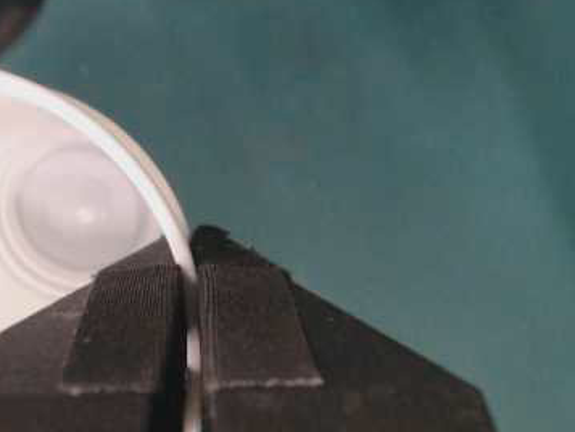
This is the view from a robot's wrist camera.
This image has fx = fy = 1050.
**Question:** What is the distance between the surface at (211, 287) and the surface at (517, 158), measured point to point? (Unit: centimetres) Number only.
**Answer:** 20.2

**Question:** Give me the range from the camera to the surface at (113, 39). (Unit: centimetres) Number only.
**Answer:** 30.9

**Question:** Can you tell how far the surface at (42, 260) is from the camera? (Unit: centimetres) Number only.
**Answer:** 18.8

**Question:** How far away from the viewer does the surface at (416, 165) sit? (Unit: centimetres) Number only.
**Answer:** 31.1

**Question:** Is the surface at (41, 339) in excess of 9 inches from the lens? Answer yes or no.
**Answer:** no

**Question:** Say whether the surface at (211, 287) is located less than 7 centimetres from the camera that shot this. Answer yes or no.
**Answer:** no

